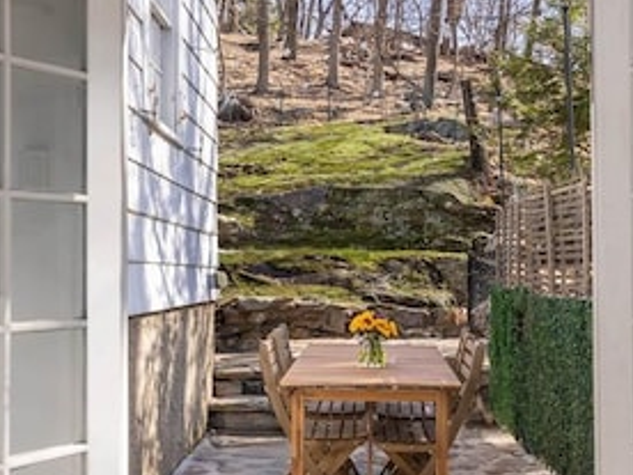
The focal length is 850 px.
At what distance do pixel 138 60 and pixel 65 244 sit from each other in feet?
8.07

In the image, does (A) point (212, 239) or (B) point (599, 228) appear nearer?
(B) point (599, 228)

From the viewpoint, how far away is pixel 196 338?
661cm

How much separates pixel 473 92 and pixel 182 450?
10.2 meters

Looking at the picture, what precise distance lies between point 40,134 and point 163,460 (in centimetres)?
318

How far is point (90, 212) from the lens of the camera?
8.90 ft

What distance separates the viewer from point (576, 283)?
17.3 ft

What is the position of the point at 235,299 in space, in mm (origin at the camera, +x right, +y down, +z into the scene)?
(-897, 694, 9414)

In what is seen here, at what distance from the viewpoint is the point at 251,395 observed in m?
7.14

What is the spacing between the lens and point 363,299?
10044 mm

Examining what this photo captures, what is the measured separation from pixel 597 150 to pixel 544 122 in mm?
6973

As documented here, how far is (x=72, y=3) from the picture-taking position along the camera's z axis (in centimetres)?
274

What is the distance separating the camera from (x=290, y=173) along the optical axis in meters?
12.9

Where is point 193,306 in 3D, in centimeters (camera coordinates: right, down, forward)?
(-96, 54, 666)

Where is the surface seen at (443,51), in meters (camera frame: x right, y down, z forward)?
(2.69, -3.89, 17.81)

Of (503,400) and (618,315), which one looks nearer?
(618,315)

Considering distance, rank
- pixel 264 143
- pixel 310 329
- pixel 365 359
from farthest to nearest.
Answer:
pixel 264 143, pixel 310 329, pixel 365 359

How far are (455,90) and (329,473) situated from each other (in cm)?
1376

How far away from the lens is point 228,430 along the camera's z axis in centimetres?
682

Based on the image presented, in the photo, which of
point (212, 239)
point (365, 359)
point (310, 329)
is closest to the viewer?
point (365, 359)

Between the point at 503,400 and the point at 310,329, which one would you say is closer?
the point at 503,400

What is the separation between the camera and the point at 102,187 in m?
2.75

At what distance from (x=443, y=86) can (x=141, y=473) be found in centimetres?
1364
